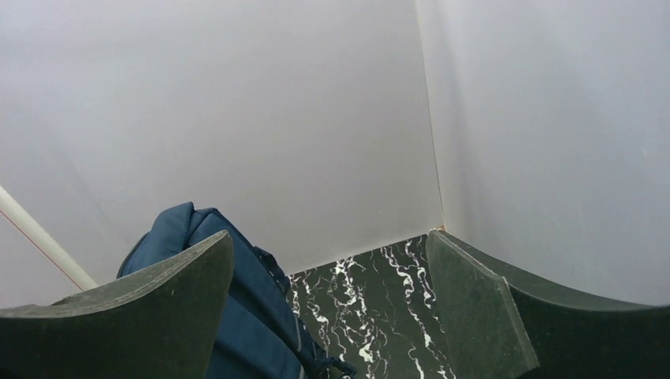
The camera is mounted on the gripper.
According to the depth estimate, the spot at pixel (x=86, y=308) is 66 mm from the camera.
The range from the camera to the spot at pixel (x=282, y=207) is 841 mm.
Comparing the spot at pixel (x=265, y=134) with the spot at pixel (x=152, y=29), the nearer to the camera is the spot at pixel (x=152, y=29).
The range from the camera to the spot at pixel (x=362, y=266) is 894 mm.
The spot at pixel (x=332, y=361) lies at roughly 606 mm from the camera.
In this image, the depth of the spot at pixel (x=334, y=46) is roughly 684 mm.
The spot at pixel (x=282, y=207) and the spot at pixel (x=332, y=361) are 375 mm apart.
